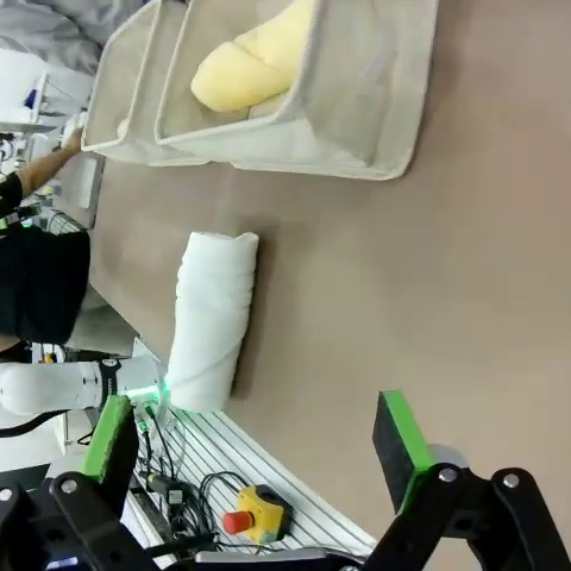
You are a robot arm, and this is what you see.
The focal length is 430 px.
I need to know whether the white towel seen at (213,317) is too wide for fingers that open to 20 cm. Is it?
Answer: No
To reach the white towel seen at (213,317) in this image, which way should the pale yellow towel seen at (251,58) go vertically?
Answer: Down
